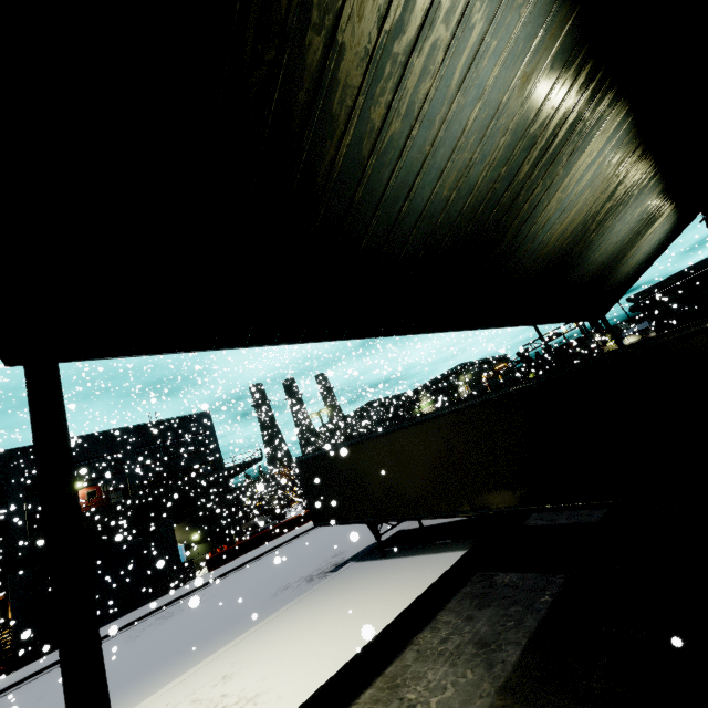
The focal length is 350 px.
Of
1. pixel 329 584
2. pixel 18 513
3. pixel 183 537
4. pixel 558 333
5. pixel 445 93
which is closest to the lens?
pixel 445 93

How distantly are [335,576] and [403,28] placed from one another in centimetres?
1377

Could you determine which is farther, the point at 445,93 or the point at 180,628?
the point at 180,628

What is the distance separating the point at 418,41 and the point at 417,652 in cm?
959

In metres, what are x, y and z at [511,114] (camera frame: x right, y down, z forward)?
(2.33, -3.54, 5.23)

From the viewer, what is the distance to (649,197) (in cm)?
1120

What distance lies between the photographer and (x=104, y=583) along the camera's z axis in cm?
2356

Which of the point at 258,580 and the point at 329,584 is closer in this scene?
the point at 329,584

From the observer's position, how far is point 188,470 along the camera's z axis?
36719mm

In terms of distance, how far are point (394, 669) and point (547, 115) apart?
10.0 metres

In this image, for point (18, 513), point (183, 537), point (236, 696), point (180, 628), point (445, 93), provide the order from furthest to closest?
1. point (183, 537)
2. point (18, 513)
3. point (180, 628)
4. point (236, 696)
5. point (445, 93)

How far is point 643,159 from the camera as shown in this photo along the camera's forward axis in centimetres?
902

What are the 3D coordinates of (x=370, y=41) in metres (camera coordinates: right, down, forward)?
(0.16, -3.05, 3.46)

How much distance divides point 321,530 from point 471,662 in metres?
22.4

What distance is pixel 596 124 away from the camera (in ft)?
22.1

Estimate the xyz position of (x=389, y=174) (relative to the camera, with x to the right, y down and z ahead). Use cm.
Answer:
(47, -236, 466)

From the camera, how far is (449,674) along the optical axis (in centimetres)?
596

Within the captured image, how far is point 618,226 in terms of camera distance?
37.0ft

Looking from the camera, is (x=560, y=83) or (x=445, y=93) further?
(x=560, y=83)

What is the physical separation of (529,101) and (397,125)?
2.54 m

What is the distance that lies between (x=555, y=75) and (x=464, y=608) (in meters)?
10.0

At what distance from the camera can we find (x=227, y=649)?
9430mm

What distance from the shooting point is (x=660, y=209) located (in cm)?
1276
